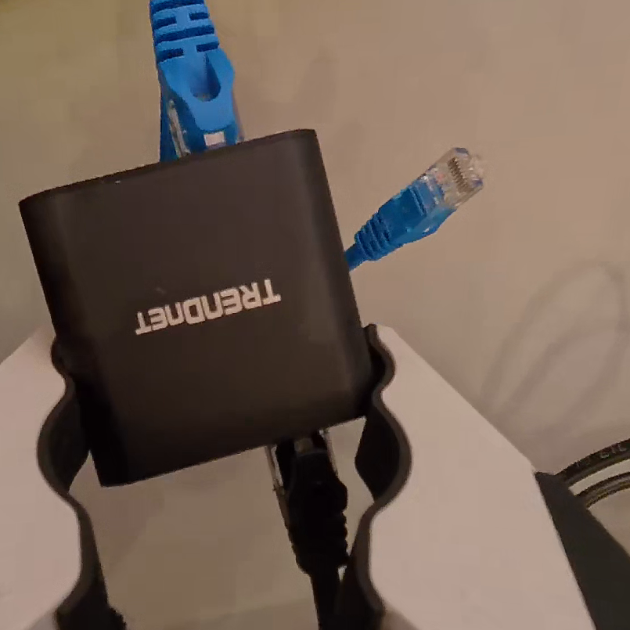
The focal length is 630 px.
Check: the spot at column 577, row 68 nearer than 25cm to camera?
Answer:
No.
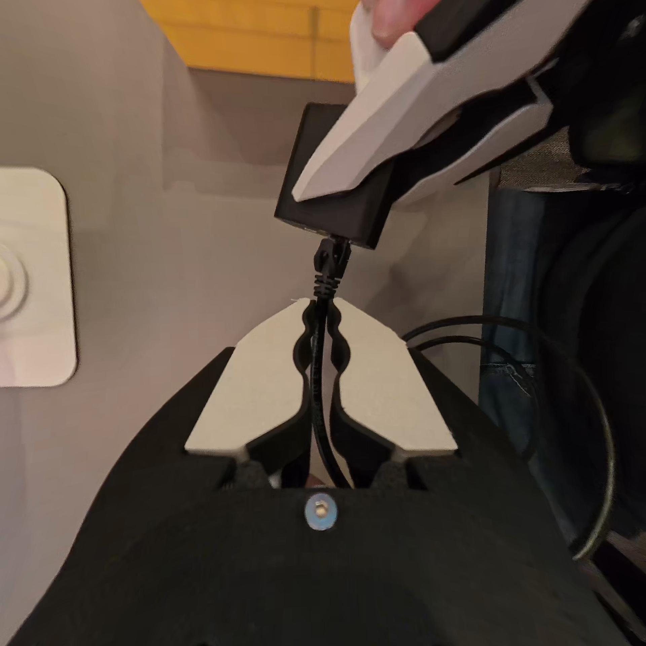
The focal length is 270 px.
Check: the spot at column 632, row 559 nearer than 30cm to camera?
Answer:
No.
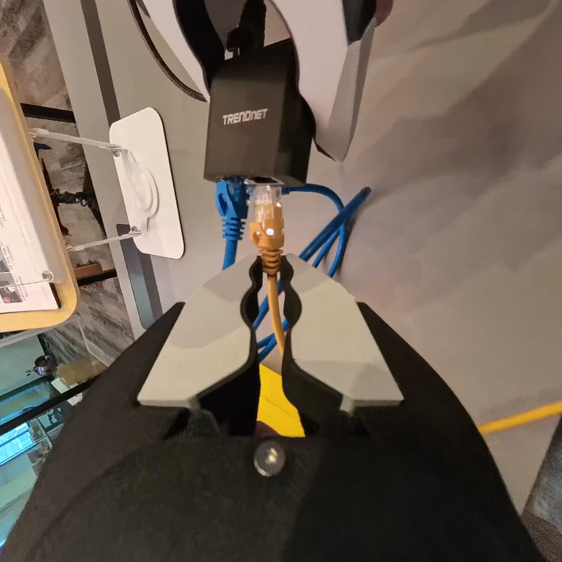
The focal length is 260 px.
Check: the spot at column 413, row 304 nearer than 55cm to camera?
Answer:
Yes.
